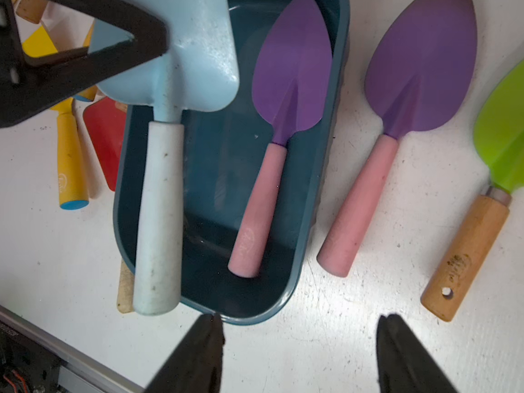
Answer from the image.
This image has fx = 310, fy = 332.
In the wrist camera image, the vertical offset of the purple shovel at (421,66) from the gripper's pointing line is 0.043 meters up.
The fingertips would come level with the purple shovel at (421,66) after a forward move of 0.172 meters.
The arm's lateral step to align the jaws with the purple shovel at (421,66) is 0.085 meters right.
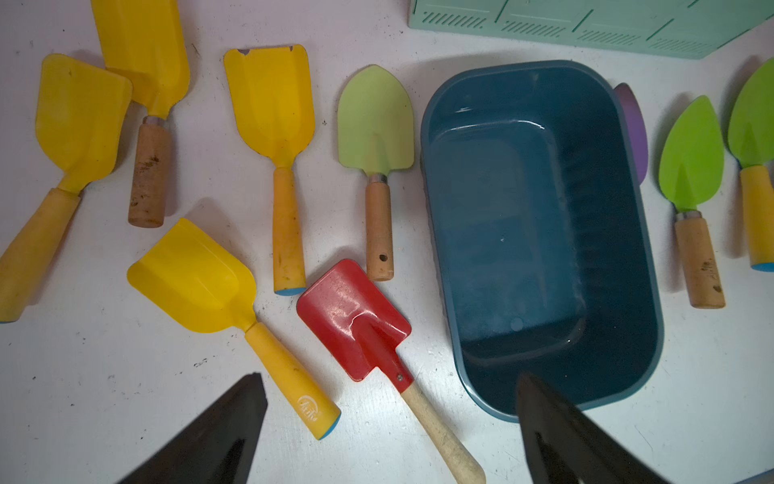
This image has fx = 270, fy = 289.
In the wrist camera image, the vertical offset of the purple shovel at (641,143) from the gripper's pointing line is 0.044 meters up.
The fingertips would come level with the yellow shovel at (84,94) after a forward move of 0.185 meters.
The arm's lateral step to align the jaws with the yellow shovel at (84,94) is 0.248 meters left.
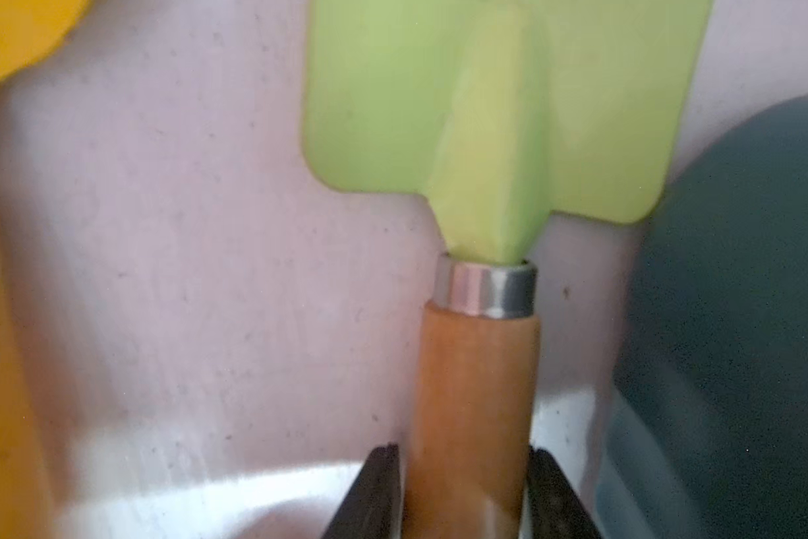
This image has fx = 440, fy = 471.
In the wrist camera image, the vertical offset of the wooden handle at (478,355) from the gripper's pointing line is 0.036 meters up.
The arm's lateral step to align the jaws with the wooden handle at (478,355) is 0.004 meters right.
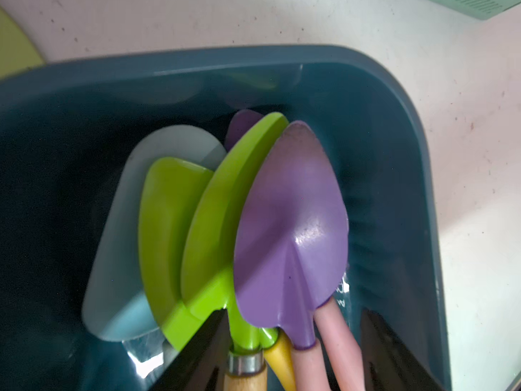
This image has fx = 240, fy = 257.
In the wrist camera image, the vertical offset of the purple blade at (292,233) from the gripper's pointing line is 0.014 meters up.
